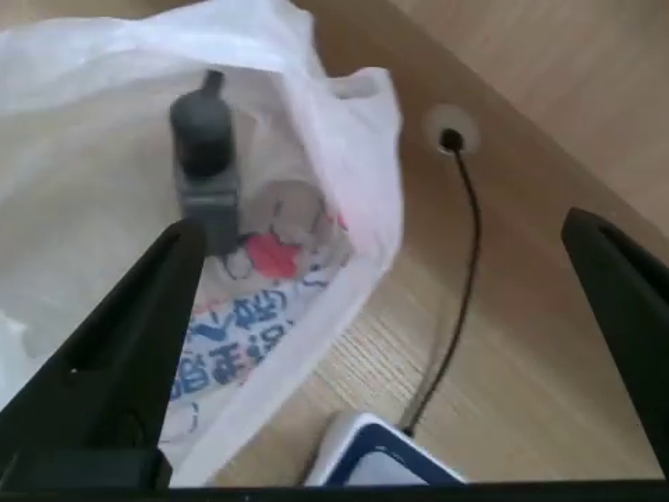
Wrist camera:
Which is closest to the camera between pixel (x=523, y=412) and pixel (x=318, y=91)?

pixel (x=318, y=91)

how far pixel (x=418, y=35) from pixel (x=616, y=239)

Straight line: 42.1 centimetres.

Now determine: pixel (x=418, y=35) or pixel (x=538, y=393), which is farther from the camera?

Pixel (x=418, y=35) is the farther one.

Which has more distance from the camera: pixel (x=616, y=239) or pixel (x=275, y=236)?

Pixel (x=275, y=236), by depth.

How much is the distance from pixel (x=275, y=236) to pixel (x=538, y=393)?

25.0 centimetres

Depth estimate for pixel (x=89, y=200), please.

I'd estimate 34.0 centimetres.

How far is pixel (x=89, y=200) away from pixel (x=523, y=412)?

37.3 centimetres

